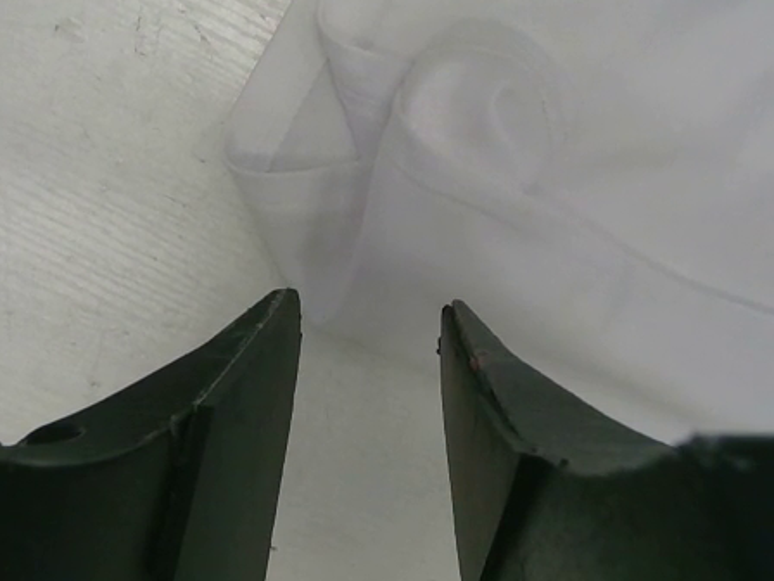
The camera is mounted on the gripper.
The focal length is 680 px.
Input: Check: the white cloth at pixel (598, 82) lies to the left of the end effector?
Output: no
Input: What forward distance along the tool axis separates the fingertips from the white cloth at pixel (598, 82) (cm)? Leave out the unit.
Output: 10.0
